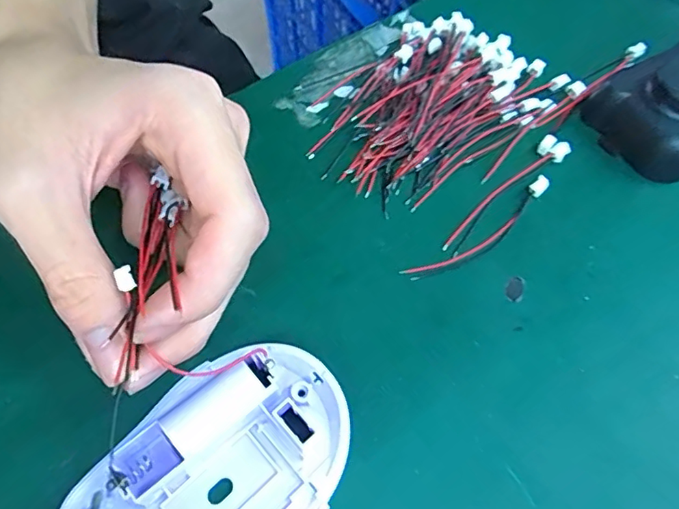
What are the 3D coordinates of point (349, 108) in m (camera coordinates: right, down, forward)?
(0.004, -0.066, 0.243)

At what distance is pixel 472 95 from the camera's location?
0.781 ft

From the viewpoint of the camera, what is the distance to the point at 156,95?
0.148 meters

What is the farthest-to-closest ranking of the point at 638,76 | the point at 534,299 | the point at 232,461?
the point at 638,76, the point at 534,299, the point at 232,461

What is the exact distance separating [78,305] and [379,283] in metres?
0.104

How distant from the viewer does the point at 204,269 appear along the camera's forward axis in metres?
0.144

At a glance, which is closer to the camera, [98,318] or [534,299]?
[98,318]

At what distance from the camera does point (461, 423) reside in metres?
0.180

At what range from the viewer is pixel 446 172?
0.224 meters

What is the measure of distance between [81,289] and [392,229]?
116 mm

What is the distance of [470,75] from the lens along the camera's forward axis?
0.242m

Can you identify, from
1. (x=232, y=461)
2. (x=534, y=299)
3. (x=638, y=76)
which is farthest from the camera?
(x=638, y=76)

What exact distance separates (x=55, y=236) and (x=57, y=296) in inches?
0.69

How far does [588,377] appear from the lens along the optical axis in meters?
0.188

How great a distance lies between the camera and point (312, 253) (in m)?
0.210

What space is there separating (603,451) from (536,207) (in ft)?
0.302

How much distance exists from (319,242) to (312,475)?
8.6 cm

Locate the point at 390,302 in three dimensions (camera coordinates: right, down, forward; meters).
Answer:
(0.019, 0.018, 0.201)

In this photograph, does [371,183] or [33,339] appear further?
[371,183]

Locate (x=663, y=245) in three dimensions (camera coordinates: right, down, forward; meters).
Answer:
(0.122, -0.003, 0.209)

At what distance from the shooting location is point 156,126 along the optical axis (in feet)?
0.492

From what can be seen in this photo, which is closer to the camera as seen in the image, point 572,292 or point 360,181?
point 572,292

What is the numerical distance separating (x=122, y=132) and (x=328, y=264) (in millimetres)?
88
